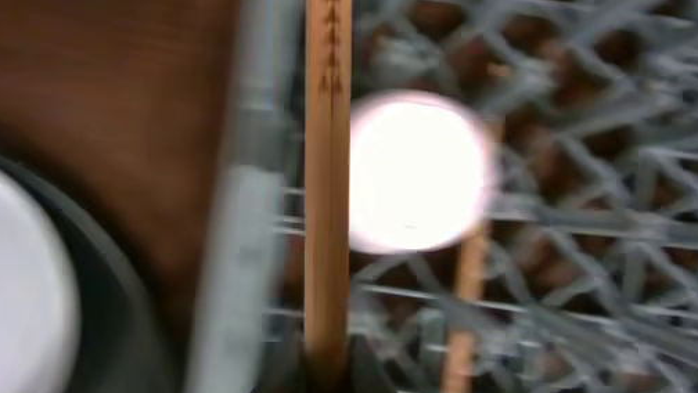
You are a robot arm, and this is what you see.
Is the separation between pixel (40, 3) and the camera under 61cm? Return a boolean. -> True
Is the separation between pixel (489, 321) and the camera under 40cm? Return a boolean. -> True
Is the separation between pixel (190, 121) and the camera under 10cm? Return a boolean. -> False
